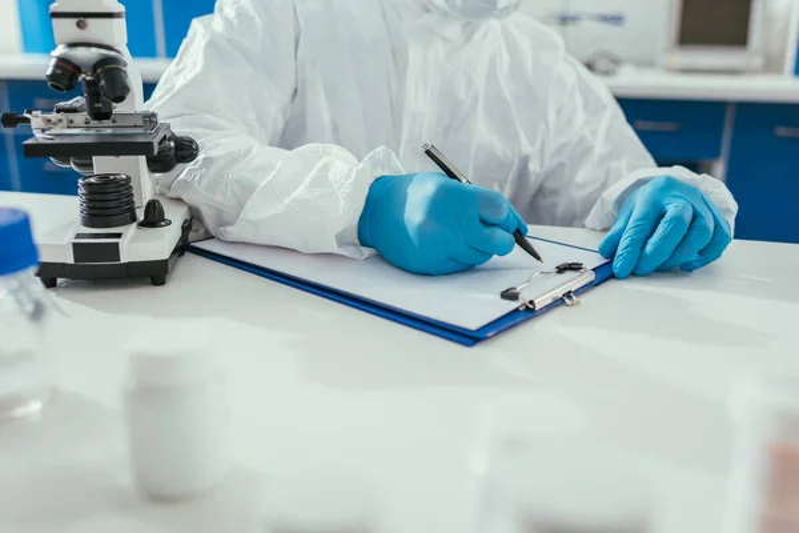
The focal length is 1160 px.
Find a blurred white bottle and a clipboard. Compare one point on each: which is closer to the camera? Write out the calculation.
Blurred white bottle: pixel (176, 413), depth ≈ 58.0 cm
Clipboard: pixel (408, 315), depth ≈ 78.1 cm
Comparison: 58.0 < 78.1
Closer to the camera: blurred white bottle
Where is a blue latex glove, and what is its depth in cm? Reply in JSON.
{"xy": [437, 223], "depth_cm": 83.6}
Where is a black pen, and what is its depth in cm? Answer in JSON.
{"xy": [465, 180], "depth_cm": 89.4}
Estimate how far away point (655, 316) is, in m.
0.800
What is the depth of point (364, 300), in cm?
80.7
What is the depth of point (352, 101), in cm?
114.5
